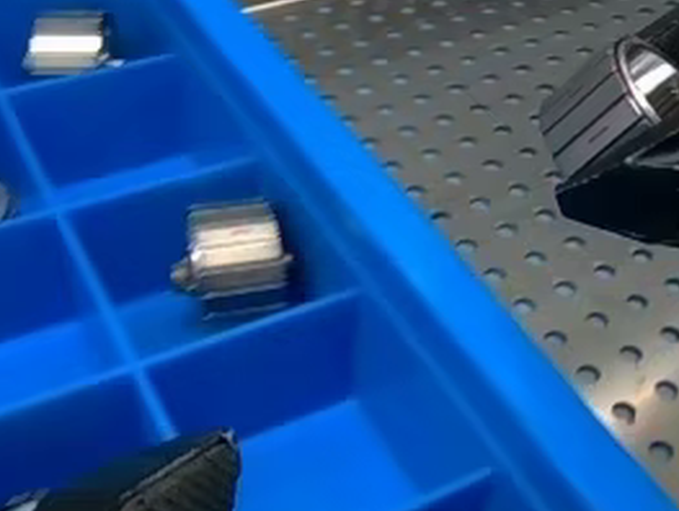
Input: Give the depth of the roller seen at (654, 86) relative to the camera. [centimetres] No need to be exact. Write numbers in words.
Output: Sixteen centimetres
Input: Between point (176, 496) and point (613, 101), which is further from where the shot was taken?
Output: Point (613, 101)
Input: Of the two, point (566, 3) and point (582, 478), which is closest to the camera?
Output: Point (582, 478)
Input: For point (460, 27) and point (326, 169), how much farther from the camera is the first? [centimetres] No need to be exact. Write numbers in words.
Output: Seventeen centimetres
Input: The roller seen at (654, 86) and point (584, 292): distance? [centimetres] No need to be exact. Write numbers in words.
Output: Thirteen centimetres
